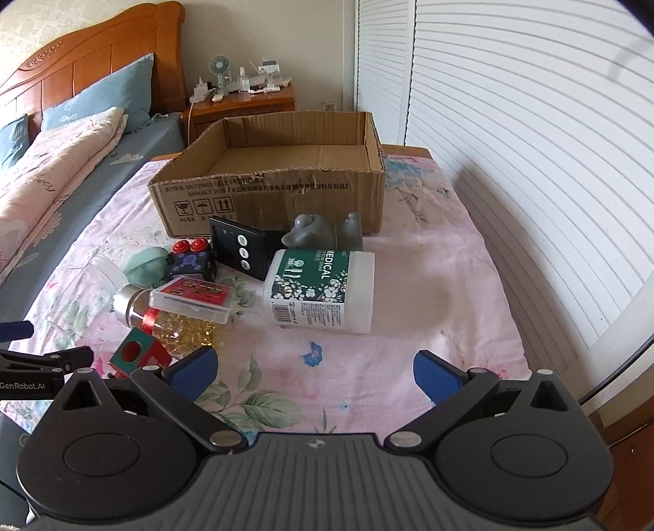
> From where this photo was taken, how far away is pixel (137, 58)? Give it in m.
It's roughly 0.940 m from the lens.
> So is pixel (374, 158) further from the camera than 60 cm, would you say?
No
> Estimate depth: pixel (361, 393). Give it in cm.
20.4 cm.
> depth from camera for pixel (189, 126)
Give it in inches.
41.3 in from the camera.
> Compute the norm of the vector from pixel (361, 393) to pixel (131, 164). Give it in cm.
Best guess: 92.5 cm.
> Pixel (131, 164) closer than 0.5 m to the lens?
No
